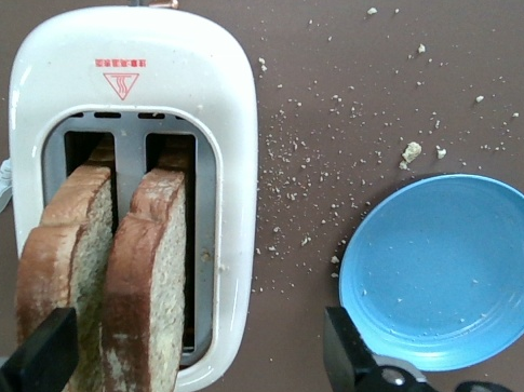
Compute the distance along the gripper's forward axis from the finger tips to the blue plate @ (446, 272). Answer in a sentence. Counting only the direction the gripper points, the blue plate is ahead of the jaw tips by 230 mm.
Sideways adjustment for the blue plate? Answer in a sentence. The lateral move that lines the hand up with the blue plate is 219 mm to the right.
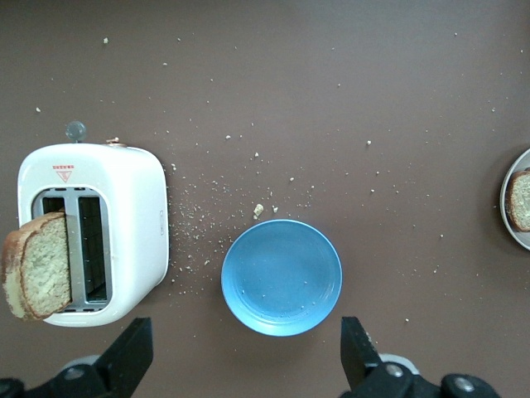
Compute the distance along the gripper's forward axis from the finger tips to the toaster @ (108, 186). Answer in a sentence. Counting only the direction the gripper points, the toaster is ahead of the jaw tips by 207 mm.
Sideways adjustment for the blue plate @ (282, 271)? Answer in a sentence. The lateral move that lines the hand up with the blue plate is 35 mm to the right.
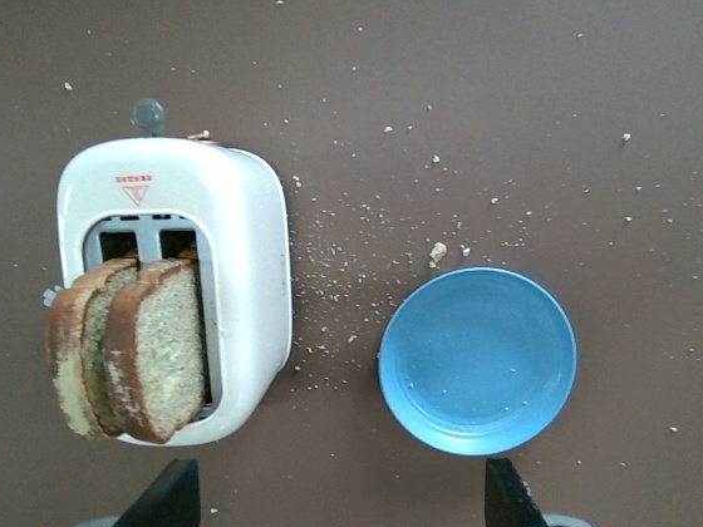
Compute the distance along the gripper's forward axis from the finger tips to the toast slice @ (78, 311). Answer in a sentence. Counting only the direction the gripper points, the toast slice @ (78, 311) is ahead of the jaw tips by 108 mm.
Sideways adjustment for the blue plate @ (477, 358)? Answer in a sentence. The lateral move that lines the hand up with the blue plate is 117 mm to the right.
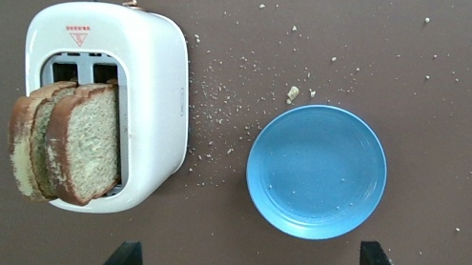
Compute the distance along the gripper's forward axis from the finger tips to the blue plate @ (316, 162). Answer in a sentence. Counting only the direction the gripper points, the blue plate is ahead of the jaw tips by 371 mm.
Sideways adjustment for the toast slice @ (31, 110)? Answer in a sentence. The lateral move that lines the hand up with the toast slice @ (31, 110) is 196 mm to the left.
